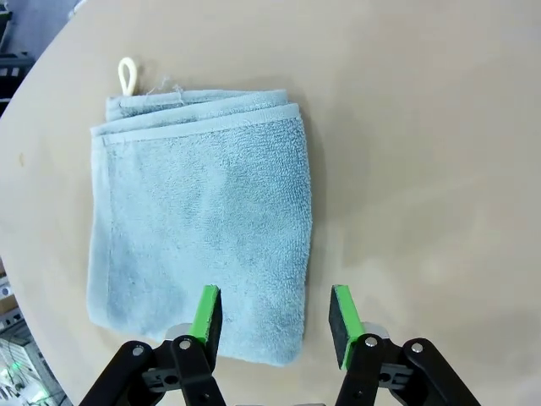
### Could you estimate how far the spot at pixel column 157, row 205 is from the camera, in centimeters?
Around 20.8 cm.

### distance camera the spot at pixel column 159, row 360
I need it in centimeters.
Approximately 8.9 cm.

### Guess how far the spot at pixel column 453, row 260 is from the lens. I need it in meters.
Looks like 0.154 m.

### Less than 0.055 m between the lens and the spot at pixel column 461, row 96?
No

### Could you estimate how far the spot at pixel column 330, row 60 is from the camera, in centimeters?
I'd say 15.5 cm.

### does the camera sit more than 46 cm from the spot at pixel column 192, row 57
No

